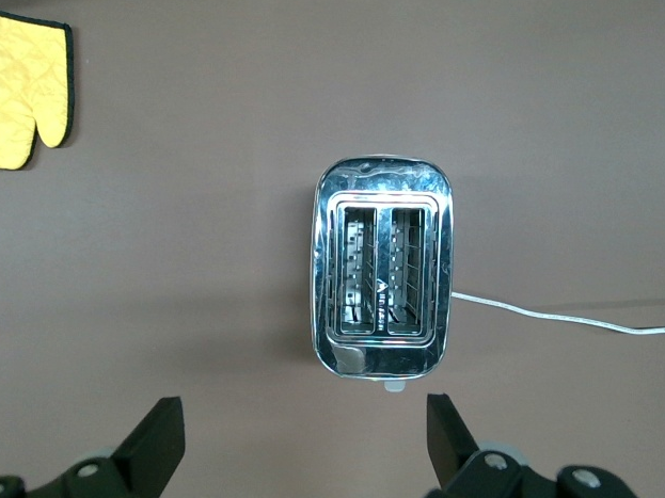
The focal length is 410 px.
Guess how far the toaster at [382, 267] is from the lens.
45.2 cm
I want to know how far the spot at pixel [486, 188] is from the camera.
62.3 cm
Find out if the spot at pixel [205, 413] is farther than 40 cm from the camera
Return a boolean.
True
I want to know how far the spot at pixel [519, 420] is from the camera.
64.0 cm
